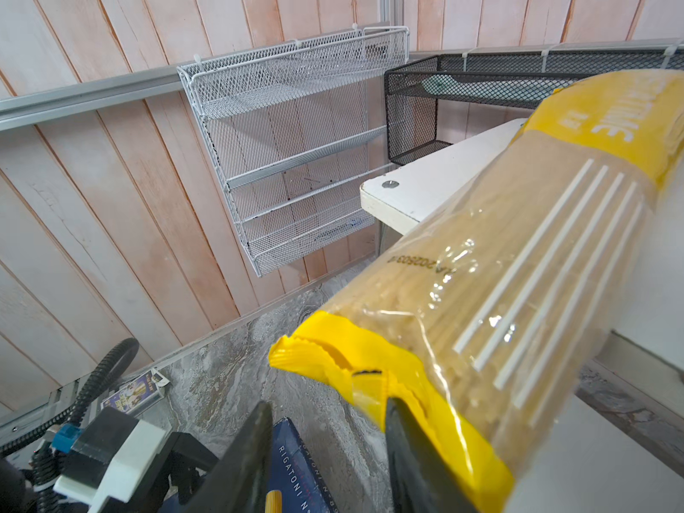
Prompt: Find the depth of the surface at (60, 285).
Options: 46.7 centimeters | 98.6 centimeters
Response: 46.7 centimeters

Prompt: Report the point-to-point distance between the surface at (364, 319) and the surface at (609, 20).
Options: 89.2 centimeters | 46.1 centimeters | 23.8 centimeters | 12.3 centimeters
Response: 46.1 centimeters

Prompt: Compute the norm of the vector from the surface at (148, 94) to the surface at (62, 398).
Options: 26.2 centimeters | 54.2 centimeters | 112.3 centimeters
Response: 54.2 centimeters

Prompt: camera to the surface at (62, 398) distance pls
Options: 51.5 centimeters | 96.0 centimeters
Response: 51.5 centimeters

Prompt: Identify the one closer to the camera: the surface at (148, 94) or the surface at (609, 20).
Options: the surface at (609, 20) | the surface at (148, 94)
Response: the surface at (609, 20)

